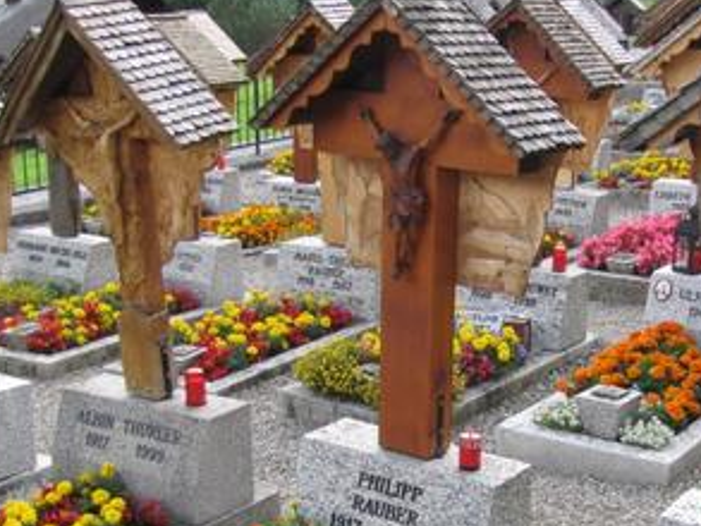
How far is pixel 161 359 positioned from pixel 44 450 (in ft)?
8.27

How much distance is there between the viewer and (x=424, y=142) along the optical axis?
6.95 meters

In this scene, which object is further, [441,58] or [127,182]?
[127,182]

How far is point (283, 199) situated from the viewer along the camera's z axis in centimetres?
1834

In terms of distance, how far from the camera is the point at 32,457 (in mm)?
9441

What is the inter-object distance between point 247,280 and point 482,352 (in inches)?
181

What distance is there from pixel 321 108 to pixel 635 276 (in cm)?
797

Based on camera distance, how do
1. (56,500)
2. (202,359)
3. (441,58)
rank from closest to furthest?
(441,58) < (56,500) < (202,359)

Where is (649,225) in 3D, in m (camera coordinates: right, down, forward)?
(3.75, -0.47, 15.62)

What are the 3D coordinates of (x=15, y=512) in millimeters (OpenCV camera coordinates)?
(-2048, 1539, 7808)

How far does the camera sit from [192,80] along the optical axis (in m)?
8.31

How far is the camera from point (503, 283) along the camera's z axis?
277 inches

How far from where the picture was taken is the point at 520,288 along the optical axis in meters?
6.98

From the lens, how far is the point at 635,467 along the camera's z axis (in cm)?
921

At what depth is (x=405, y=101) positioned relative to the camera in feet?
23.2

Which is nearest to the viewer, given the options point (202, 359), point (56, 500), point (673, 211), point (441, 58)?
point (441, 58)

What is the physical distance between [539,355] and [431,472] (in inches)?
200

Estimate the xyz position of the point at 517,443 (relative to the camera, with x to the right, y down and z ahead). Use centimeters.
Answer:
(132, 142, 977)

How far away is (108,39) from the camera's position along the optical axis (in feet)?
26.2

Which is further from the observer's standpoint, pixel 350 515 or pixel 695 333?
pixel 695 333

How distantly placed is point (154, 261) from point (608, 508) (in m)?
3.62

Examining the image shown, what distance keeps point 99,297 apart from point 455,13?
7226 mm

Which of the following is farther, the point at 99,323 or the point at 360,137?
the point at 99,323
